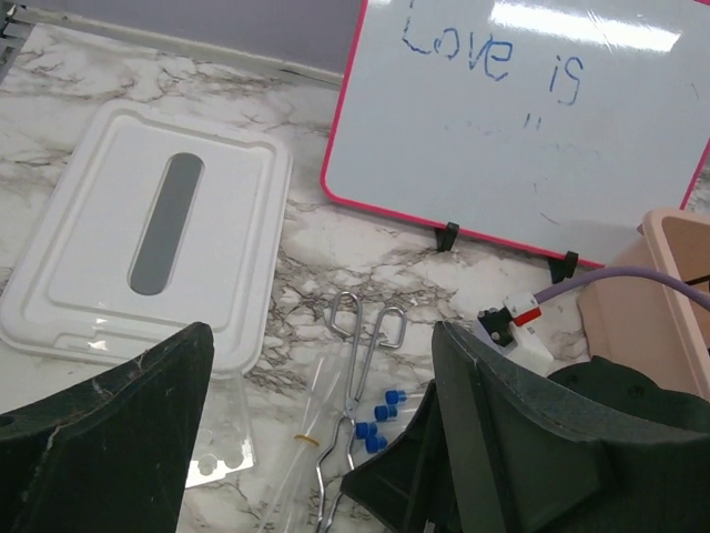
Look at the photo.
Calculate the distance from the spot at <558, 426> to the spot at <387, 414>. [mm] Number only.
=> 376
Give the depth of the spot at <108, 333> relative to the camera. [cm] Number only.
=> 39.2
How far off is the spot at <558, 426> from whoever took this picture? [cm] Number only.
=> 7.0
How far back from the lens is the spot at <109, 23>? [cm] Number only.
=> 59.9
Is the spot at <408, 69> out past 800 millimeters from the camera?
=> no
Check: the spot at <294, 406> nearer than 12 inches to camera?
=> no
